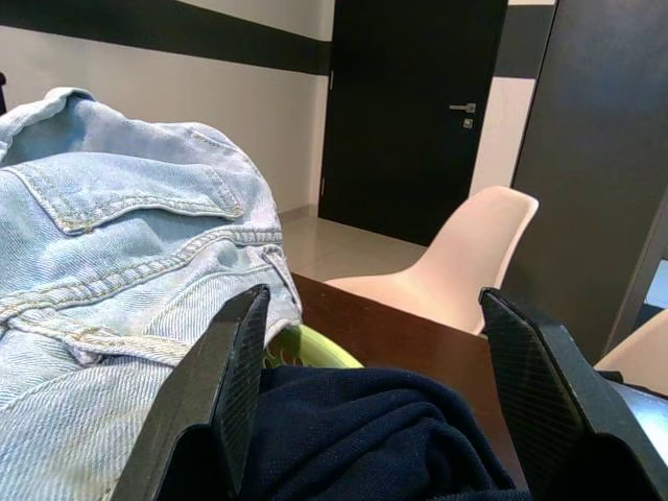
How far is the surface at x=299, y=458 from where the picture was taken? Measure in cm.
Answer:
11.7cm from the camera.
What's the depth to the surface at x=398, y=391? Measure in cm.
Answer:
Maybe 14.3cm.
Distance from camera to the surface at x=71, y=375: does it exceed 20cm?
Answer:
nope
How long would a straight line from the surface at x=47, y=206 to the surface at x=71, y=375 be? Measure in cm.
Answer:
It comes to 9.3cm.
